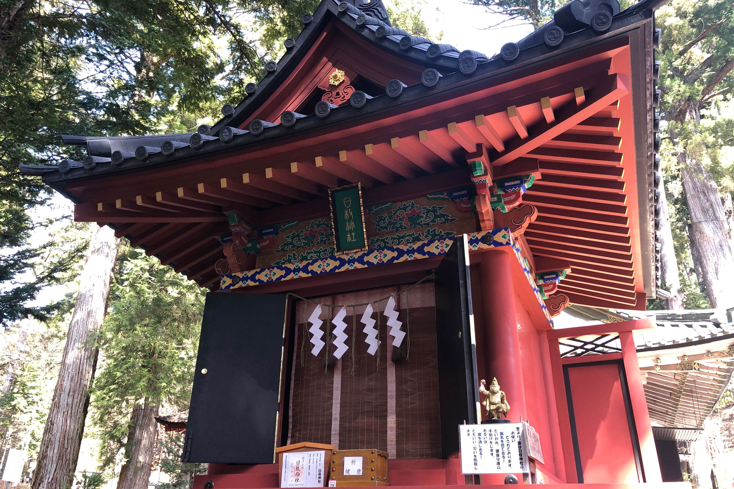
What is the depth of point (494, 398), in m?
3.336
